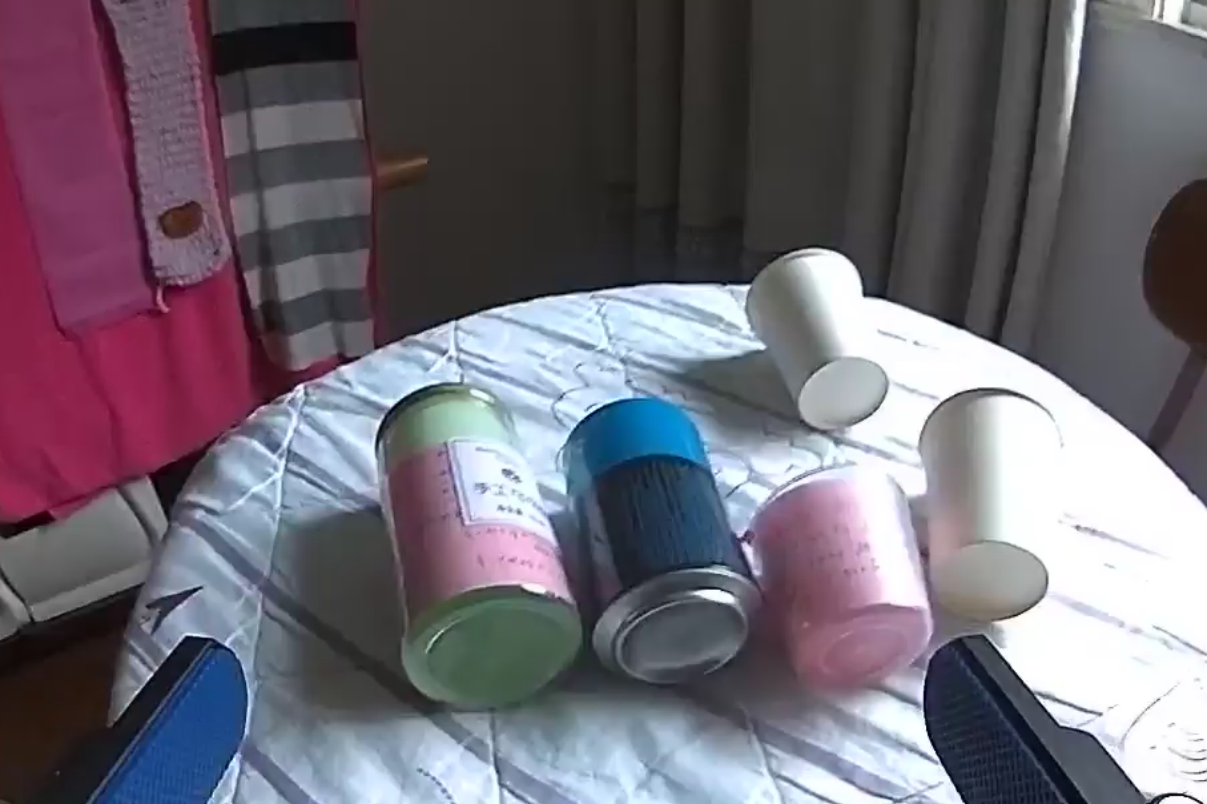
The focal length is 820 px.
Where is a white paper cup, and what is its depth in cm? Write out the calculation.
Location: (808, 296)
Edge pixels: (774, 362), (866, 316)
Size in the image = √((866 - 774)² + (362 - 316)²) = 103 px
Real size ≈ 5.8 cm
Depth = focal length × real size / size in the image = 820 × 5.8 / 103 = 46.2 cm
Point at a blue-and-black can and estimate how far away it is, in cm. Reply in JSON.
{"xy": [667, 585], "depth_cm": 28.1}
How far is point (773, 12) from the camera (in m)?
1.03
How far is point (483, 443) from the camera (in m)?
0.34
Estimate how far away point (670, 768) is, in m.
0.27
